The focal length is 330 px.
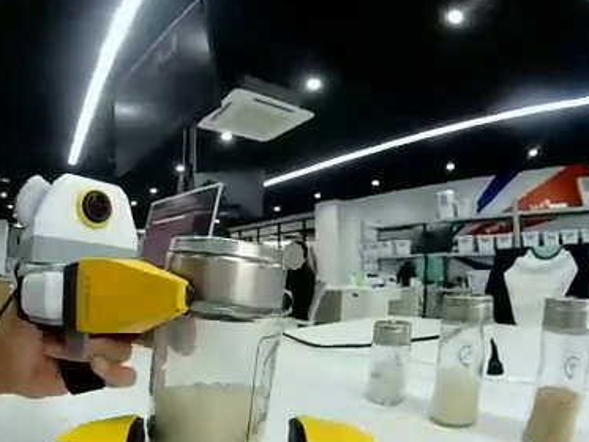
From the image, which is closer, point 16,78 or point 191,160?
point 191,160

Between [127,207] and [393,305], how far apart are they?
390.5 cm

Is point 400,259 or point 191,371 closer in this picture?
point 191,371

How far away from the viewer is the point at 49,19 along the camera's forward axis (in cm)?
188.1

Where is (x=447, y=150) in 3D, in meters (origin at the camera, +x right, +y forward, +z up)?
(2.501, 4.913, 1.175)

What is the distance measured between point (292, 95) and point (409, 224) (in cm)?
323.1

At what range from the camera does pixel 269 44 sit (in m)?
2.81

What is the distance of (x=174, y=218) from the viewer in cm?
88.2

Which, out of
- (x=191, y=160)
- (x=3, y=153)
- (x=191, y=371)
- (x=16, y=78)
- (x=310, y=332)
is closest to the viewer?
(x=191, y=371)

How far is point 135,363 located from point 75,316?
15.59 inches

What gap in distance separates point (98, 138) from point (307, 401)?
4.82 m

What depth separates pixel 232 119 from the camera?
3.42 m

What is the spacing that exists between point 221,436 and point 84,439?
43 mm

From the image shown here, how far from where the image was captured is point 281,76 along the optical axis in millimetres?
3305

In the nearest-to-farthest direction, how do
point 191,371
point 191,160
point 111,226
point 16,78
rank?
1. point 191,371
2. point 111,226
3. point 191,160
4. point 16,78

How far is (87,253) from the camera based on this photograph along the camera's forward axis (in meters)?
0.17

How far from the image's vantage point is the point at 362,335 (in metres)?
0.77

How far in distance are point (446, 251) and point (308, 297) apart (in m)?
1.87

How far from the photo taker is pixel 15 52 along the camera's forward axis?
2066 millimetres

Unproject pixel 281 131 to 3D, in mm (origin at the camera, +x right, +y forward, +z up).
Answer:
(-113, 3743, 1021)

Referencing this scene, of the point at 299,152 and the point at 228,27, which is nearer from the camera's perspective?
the point at 228,27

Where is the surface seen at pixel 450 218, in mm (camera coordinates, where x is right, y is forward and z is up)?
(2505, 4911, 116)

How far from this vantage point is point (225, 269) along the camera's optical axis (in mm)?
97
